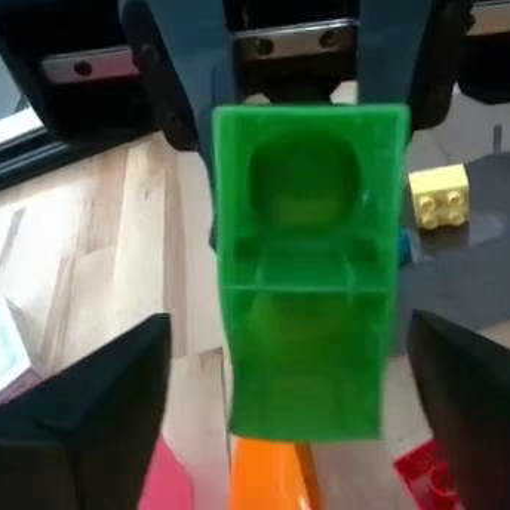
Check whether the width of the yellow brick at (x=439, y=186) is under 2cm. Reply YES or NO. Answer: NO.
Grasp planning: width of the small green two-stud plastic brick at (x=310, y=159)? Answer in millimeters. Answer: Approx. 34mm.
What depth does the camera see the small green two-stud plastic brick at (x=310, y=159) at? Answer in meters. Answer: Approx. 0.091m.
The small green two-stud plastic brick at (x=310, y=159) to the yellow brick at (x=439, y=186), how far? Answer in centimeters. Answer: Approx. 21.7cm.
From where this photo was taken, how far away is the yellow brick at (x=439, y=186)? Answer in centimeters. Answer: Approx. 28.2cm.
